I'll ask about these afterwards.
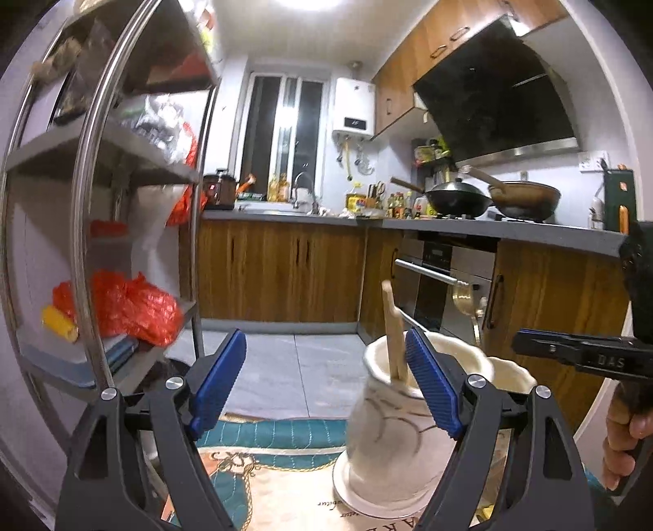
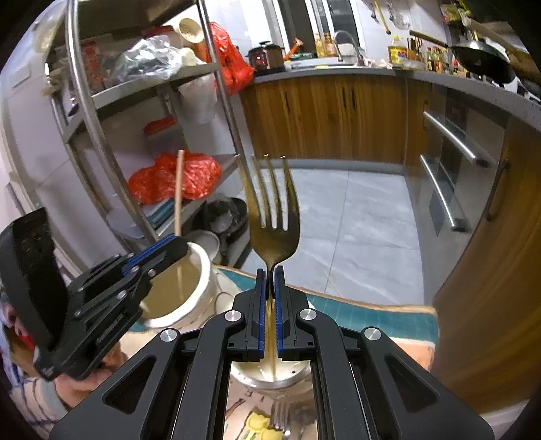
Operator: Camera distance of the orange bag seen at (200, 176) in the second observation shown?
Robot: 67.5cm
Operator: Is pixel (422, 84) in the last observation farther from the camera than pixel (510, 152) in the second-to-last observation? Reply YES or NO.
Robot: NO
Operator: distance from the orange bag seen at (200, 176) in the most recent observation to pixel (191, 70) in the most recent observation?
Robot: 38.2cm
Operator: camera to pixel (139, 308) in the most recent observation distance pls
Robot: 10.5cm
